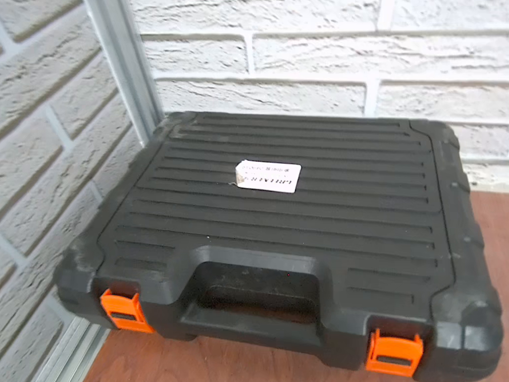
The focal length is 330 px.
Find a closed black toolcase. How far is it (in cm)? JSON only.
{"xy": [286, 235], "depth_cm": 28.9}
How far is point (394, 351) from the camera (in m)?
0.241
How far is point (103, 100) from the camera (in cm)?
38.9
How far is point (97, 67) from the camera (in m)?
0.375
